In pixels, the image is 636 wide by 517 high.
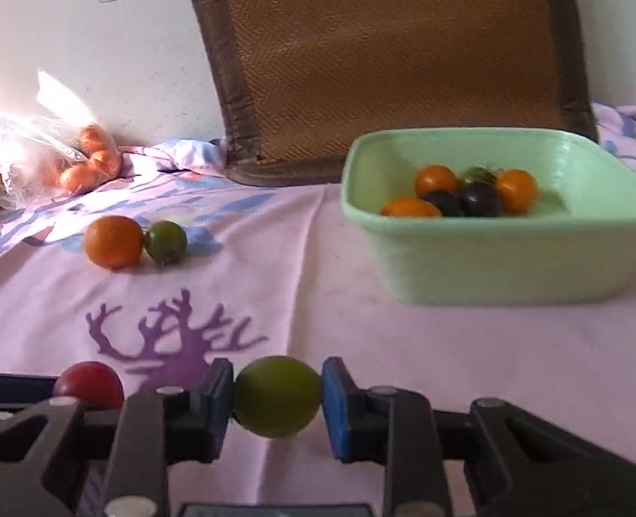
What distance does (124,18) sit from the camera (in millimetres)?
465

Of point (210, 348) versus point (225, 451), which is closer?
point (225, 451)

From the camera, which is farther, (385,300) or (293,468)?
(385,300)

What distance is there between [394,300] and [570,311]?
0.301ft

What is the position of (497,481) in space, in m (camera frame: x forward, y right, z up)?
(0.068, 0.029, -0.035)

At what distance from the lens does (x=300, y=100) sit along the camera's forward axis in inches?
18.99

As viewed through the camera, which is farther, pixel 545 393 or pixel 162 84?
pixel 162 84

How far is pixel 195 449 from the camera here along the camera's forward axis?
90 millimetres

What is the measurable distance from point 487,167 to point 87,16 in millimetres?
456

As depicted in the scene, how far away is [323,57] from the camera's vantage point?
456mm

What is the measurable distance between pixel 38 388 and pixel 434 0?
0.45 metres

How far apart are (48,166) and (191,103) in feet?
0.56

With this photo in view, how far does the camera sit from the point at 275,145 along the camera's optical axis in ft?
1.64

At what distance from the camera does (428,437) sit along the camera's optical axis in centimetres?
7.8

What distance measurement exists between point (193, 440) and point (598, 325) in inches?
7.94

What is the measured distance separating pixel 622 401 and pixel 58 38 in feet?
2.04

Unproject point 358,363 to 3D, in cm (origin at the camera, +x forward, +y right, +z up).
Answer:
(20.9, 1.8, -4.5)

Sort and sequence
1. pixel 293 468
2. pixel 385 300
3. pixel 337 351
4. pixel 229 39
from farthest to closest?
pixel 229 39
pixel 385 300
pixel 337 351
pixel 293 468

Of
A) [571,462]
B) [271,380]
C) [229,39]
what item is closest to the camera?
[571,462]

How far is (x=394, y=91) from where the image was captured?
461 mm

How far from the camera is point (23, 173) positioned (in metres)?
0.42

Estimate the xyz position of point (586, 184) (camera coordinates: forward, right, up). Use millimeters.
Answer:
(295, 183, 49)

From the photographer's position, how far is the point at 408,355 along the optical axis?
210 millimetres
